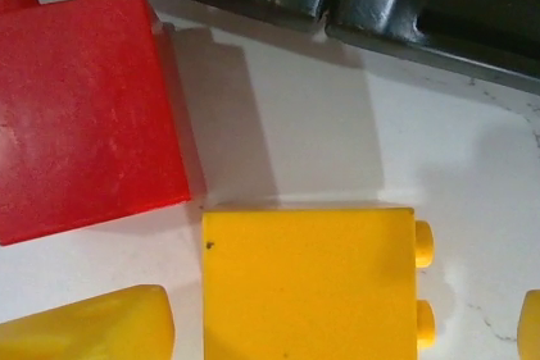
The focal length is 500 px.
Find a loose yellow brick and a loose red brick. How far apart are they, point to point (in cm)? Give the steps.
Loose yellow brick: pixel (311, 295), depth ≈ 8.9 cm
Loose red brick: pixel (67, 117), depth ≈ 8.4 cm
Offset in the image plane ≈ 5.1 cm
Depth offset = 8.9 − 8.4 = 0.5 cm
Total distance = √(offset in the image plane² + depth offset²) = √(5.1² + 0.5²) = 5.1 cm
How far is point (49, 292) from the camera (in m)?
0.111
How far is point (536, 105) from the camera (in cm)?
13.2
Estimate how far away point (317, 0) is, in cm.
8.8
